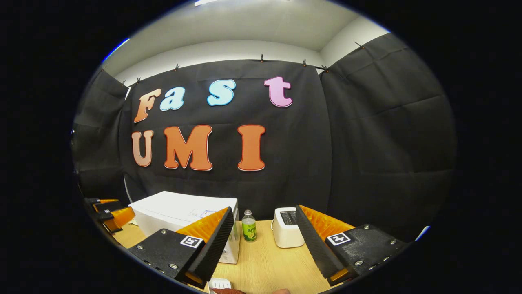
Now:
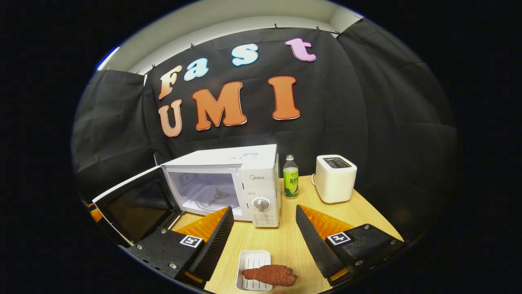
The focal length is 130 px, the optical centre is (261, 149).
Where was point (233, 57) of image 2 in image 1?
[209, 93]
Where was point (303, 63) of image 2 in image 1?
[276, 109]
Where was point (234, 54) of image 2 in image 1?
[211, 91]
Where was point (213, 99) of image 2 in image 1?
[183, 140]
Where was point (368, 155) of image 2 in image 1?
[330, 201]
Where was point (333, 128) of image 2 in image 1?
[295, 179]
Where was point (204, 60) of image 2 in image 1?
[182, 90]
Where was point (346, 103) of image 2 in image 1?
[313, 153]
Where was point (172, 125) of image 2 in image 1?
[142, 155]
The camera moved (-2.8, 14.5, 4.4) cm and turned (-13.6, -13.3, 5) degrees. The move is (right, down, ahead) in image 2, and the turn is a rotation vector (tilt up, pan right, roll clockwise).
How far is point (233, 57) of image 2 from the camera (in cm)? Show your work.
Same point in image 1: (209, 93)
Lens distortion: too large to triangulate
Depth: about 66.5 cm
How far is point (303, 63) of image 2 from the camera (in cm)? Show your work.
Same point in image 1: (276, 109)
Lens distortion: too large to triangulate
Depth: about 63.1 cm
